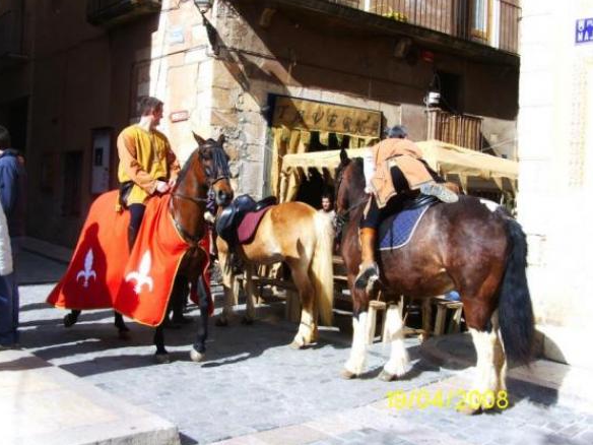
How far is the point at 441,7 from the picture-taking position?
1501 centimetres

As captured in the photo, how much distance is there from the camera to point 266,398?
5244 millimetres

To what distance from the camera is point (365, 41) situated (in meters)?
13.3

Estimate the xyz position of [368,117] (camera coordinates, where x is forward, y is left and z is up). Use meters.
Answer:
(13.30, -1.48, 2.17)

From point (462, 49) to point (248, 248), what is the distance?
30.6 feet

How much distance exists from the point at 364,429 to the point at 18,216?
397 cm

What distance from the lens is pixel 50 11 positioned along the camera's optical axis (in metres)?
16.4

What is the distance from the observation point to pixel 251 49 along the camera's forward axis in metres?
11.5

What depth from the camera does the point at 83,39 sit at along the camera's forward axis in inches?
586

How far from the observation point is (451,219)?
5.19 meters

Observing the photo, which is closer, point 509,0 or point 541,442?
point 541,442

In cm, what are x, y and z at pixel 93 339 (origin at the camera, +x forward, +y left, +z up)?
(711, 223, -129)

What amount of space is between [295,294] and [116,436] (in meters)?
4.90

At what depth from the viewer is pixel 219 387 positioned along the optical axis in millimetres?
5496

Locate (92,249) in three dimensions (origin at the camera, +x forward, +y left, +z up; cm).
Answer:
(698, 220, -29)

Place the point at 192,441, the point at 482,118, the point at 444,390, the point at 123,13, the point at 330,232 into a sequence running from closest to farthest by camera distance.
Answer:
the point at 192,441
the point at 444,390
the point at 330,232
the point at 123,13
the point at 482,118

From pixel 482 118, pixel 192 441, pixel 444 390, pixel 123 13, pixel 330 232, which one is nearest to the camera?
pixel 192 441

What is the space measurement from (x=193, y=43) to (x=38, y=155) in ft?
24.1

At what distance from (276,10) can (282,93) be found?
4.89 feet

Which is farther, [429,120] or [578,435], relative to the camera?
[429,120]

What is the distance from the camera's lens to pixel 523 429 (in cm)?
475

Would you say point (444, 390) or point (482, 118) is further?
point (482, 118)

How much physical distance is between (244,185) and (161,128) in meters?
2.20
